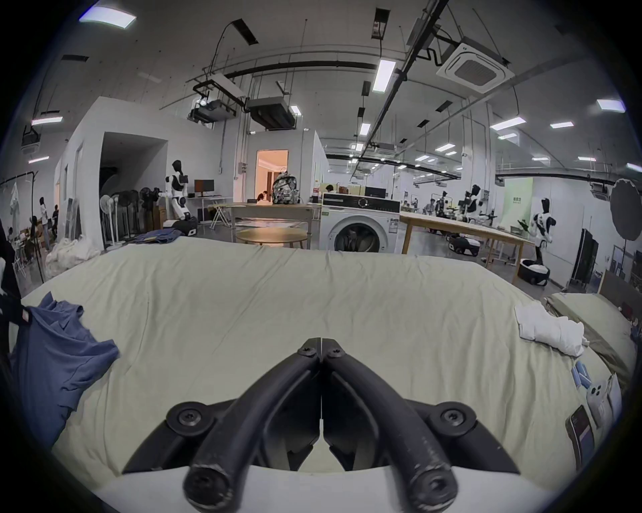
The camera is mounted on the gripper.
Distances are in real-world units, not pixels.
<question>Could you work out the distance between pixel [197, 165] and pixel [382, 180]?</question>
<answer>22.2ft.</answer>
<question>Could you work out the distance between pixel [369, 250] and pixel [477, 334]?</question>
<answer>3.9ft.</answer>
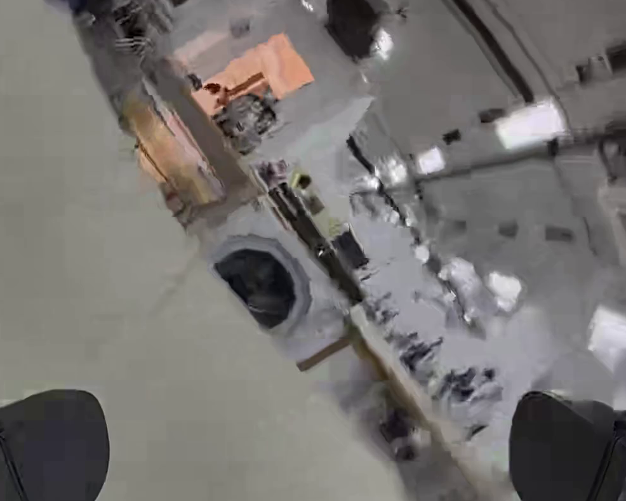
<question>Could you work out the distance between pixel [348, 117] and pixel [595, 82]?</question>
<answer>14.9ft.</answer>
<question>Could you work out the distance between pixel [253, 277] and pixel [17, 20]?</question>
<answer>3.9ft.</answer>
